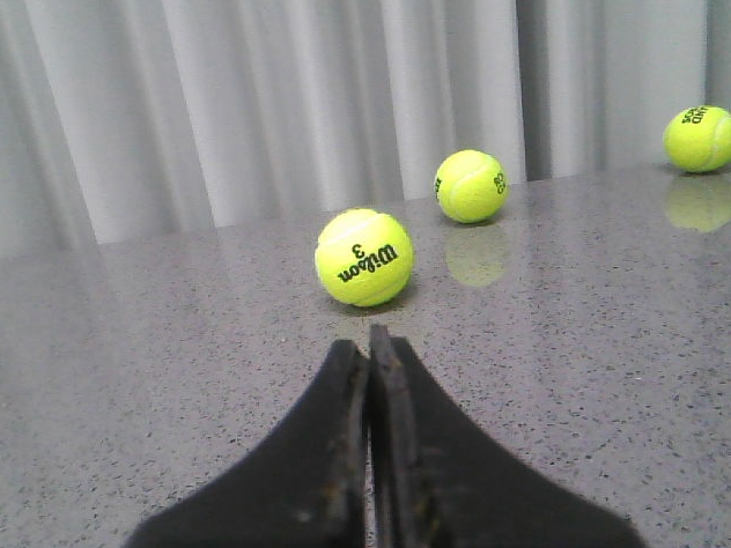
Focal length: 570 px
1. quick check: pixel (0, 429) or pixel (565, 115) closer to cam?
It's pixel (0, 429).
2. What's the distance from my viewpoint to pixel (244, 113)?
0.642 m, roughly.
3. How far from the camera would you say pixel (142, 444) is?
Roughly 0.291 m.
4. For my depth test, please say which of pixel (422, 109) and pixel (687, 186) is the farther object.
Pixel (422, 109), I'd say.
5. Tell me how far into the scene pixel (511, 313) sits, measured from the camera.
Pixel (511, 313) sits about 0.359 m away.
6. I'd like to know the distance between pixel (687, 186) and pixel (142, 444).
I'd say 0.516 m.
